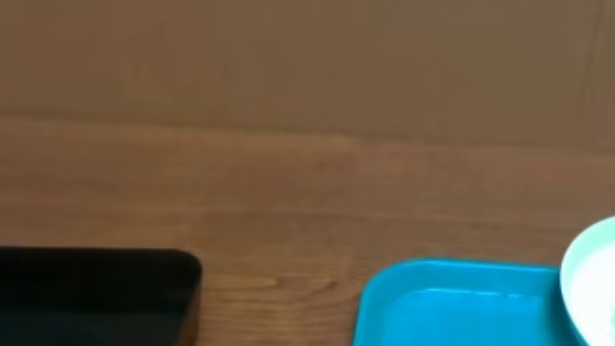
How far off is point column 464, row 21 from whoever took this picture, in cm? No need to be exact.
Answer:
56 centimetres.
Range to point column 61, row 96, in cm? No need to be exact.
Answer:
66 centimetres.
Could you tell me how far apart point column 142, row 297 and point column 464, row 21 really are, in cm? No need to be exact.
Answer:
38 centimetres.
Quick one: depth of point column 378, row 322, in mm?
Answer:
348 millimetres.
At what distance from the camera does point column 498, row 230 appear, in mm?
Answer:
444 millimetres.
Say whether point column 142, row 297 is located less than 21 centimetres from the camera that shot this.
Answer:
No.
